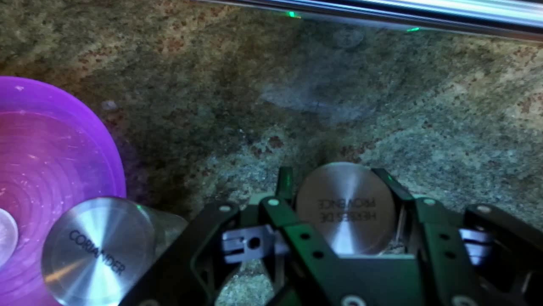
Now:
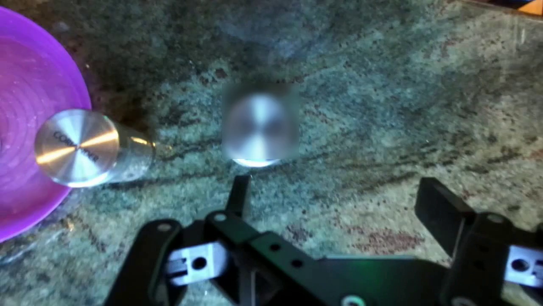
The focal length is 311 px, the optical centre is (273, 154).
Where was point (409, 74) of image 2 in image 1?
[507, 132]
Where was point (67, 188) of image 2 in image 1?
hidden
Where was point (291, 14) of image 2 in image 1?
[353, 72]
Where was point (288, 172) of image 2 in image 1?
hidden
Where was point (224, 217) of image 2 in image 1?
on the gripper
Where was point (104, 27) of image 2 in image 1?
[147, 98]
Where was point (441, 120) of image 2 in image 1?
out of view
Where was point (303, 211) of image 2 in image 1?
out of view
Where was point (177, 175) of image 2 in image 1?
hidden
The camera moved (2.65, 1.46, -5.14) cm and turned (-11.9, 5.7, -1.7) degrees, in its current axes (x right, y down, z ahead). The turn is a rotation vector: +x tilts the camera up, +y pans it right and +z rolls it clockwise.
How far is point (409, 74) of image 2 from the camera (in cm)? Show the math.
Same point in image 1: (507, 132)
Lens distortion: small
Corrected for the turn = (507, 132) rotated by (11.9, -5.7, 1.7) degrees = (470, 75)
Shift in x = 470 − 409 = 61 px
Pixels from centre = 470 − 273 = 197 px
Depth = (focal length × move right − pixels from centre × move ahead) / shift = (311 × 2.65 − 197 × (-5.14)) / 61 = (824.15 − (-1012.58)) / 61 = 1836.73 / 61 = 30.1 cm
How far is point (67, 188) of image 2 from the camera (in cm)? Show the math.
Same point in image 1: hidden, so can't triangulate
Depth by eye ≈ 23.6 cm
